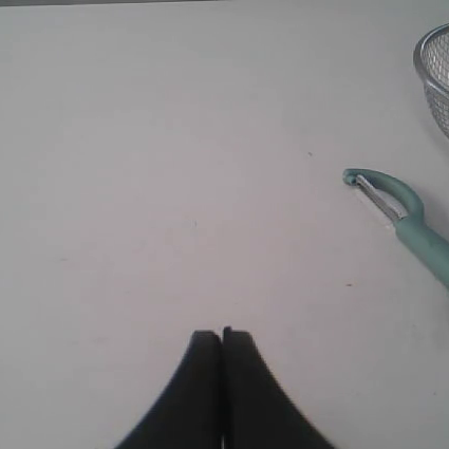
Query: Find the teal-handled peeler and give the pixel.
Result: (447, 262)
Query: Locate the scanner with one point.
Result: scanner not visible
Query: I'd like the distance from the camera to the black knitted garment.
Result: no black knitted garment in this image
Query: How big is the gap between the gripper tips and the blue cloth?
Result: not in frame
